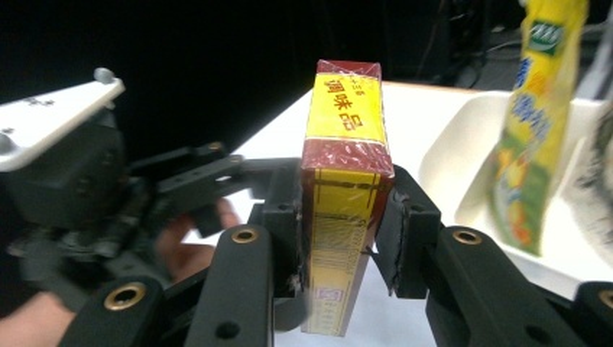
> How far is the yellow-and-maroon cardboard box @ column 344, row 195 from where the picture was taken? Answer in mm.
Roughly 86 mm.
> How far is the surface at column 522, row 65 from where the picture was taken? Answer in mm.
Roughly 224 mm.
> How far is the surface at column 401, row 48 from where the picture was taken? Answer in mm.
Roughly 1515 mm.
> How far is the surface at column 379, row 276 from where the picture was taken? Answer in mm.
Roughly 294 mm.
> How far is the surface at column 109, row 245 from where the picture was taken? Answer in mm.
Roughly 137 mm.
